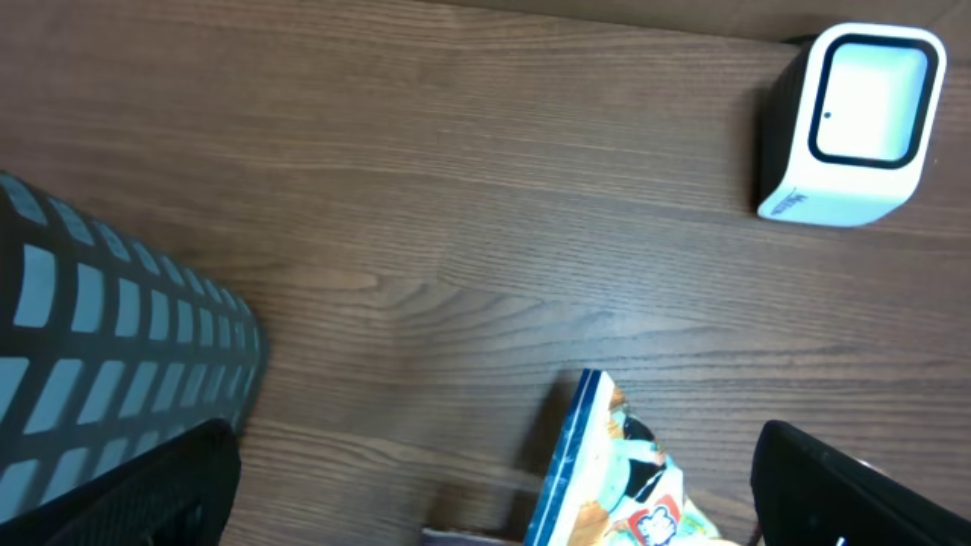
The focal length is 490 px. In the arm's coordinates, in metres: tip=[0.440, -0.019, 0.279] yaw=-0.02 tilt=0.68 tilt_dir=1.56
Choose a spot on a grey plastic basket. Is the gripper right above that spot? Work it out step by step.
Grey plastic basket: pixel (132, 342)
Going straight down, the gripper lands at: (487, 401)
Offset right in the picture ~ -0.151 m
Offset up in the picture ~ 0.029 m
Picture right, in the arm's axes = (cos(yaw), sin(yaw)) = (cos(-0.02), sin(-0.02)) = (1.000, -0.020)
Picture up, in the arm's axes = (-sin(yaw), cos(yaw)) = (0.020, 1.000)
Move = offset right * picture right + offset up * picture up = -0.151 * (1.000, -0.020) + 0.029 * (0.020, 1.000) = (-0.150, 0.032) m
Goal = tip + move = (0.440, -0.019) + (-0.150, 0.032) = (0.290, 0.013) m
Length of the move = sqrt((-0.150)**2 + 0.032**2) = 0.153 m
Lined up (within 0.02 m)? 0.153 >= 0.02, so no
